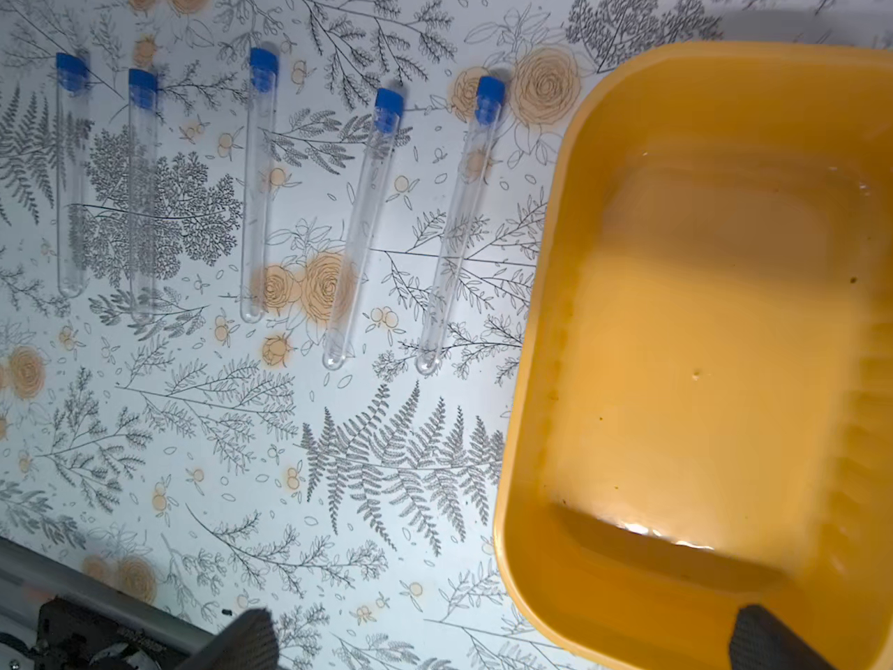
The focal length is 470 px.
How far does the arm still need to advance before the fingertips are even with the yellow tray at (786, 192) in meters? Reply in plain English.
About 0.184 meters along the axis.

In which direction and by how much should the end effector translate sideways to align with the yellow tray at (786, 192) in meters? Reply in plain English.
0.142 meters to the right or so.

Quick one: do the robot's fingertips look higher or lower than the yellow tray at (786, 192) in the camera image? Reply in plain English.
The robot's fingertips are lower in the camera image.

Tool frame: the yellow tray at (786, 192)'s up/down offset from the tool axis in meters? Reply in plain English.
Shift 0.056 meters up to line up.

